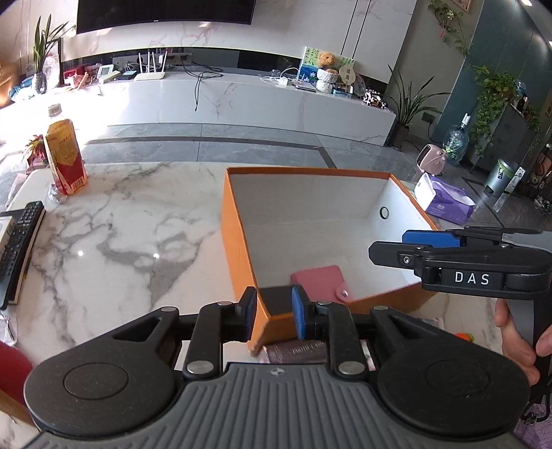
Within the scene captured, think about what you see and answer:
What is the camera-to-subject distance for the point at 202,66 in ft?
4.93

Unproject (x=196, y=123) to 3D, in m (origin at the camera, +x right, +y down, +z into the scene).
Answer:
(-0.526, -0.705, 1.534)

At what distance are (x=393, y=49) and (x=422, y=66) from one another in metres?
0.37

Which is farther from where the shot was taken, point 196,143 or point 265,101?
point 265,101

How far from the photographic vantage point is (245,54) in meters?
1.51

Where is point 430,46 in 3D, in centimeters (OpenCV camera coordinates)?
(131.2, -158.1, 147.4)

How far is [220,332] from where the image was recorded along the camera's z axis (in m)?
0.08

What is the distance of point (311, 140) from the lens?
167.5 cm

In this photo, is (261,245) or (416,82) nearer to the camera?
(261,245)

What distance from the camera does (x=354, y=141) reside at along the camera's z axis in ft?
6.04

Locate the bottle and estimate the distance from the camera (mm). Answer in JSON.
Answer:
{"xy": [64, 155], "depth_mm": 332}

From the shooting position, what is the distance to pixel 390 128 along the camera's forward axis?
5.911ft

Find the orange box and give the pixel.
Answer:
(238, 249)

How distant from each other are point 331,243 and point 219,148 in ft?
3.71

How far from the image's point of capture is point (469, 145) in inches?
83.06

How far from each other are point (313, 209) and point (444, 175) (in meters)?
2.12

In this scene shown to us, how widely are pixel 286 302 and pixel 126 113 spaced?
1673 millimetres

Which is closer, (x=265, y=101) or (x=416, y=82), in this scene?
(x=265, y=101)

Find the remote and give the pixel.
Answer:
(19, 242)

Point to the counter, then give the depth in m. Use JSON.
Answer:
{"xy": [121, 225], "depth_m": 0.372}

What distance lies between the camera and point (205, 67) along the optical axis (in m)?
1.52
